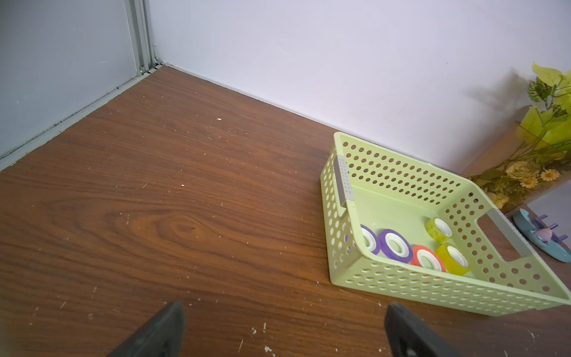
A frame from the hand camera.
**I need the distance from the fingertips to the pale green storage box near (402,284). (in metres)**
about 0.185m

